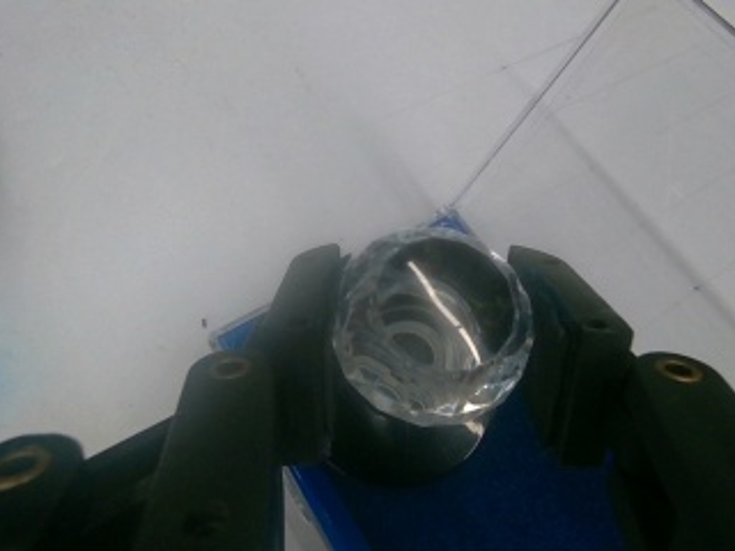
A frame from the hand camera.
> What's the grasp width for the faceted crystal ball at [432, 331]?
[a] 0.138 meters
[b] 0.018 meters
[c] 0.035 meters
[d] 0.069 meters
[c]
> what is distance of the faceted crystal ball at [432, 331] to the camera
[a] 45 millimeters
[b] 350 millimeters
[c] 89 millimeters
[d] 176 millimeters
[c]
